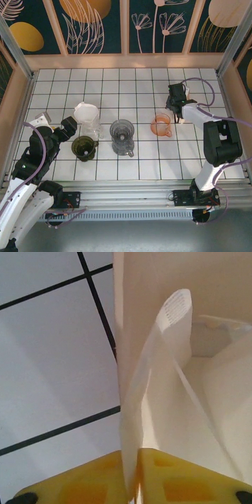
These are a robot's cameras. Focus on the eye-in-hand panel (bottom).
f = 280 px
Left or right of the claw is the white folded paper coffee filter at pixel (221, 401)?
right
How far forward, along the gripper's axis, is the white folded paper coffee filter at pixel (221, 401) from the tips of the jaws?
2.7 inches
